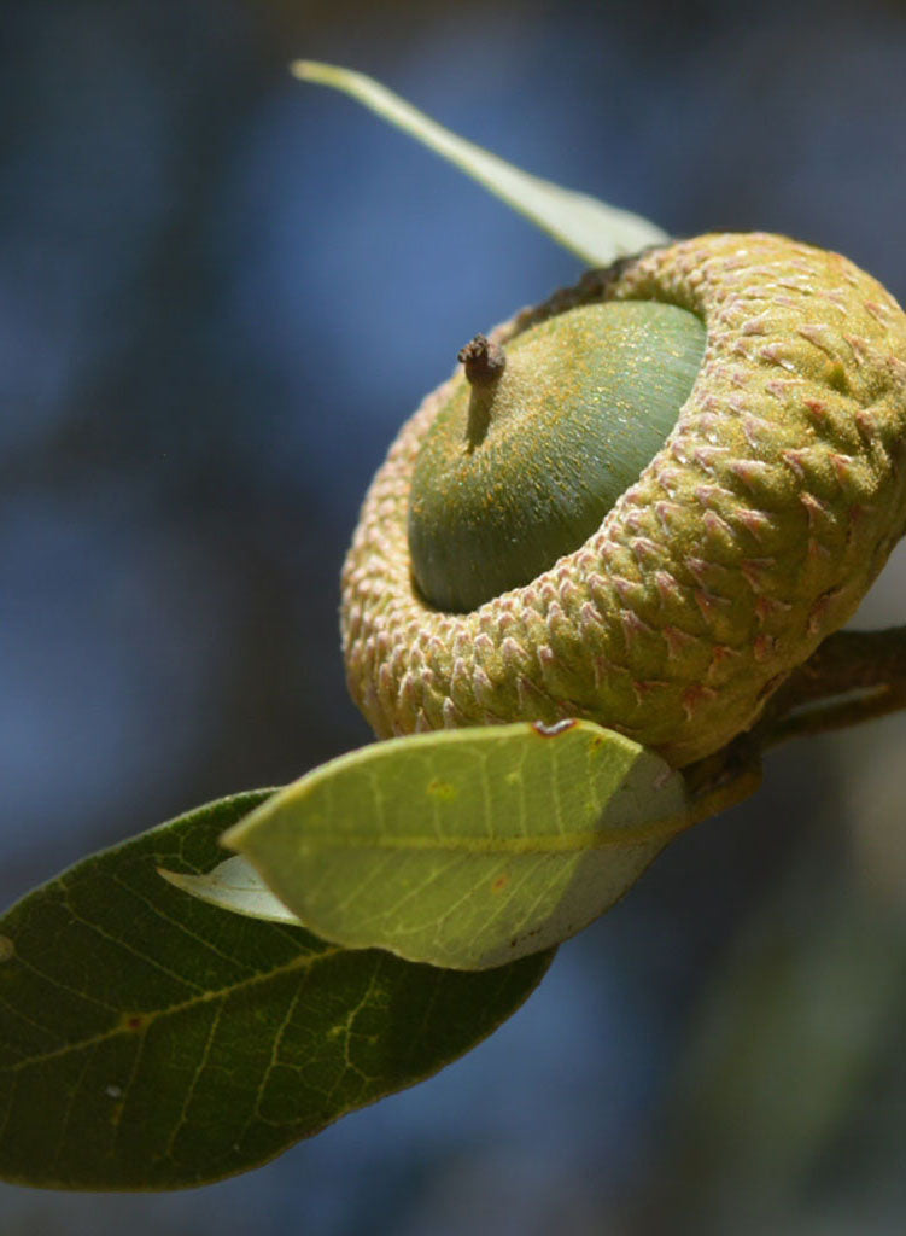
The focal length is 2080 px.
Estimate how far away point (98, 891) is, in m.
0.067
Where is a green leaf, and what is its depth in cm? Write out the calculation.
Pixel: (465, 840)
Opposite edges: (228, 844), (688, 808)
Apparent span = √((688 - 228)² + (844 - 808)²) = 461 px
Actual span ≈ 1.3 cm
Distance from the camera = focal length × actual span / apparent span = 2080 × 1.3 / 461 = 5.9 cm
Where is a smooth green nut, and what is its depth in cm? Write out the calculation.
Pixel: (543, 444)
Opposite edges: (416, 584), (673, 305)
Apparent span = √((673 - 416)² + (584 - 305)²) = 379 px
Actual span ≈ 1.3 cm
Distance from the camera = focal length × actual span / apparent span = 2080 × 1.3 / 379 = 7.1 cm
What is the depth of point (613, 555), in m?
0.068
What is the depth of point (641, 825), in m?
0.066
